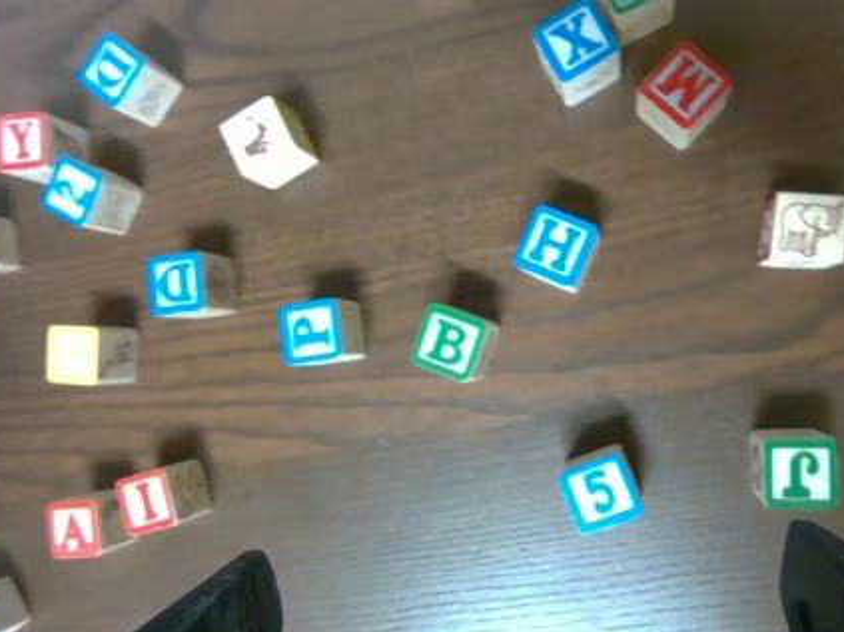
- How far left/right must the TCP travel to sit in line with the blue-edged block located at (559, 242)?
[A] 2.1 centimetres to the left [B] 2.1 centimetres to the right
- B
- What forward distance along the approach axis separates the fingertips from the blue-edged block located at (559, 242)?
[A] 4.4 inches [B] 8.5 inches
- B
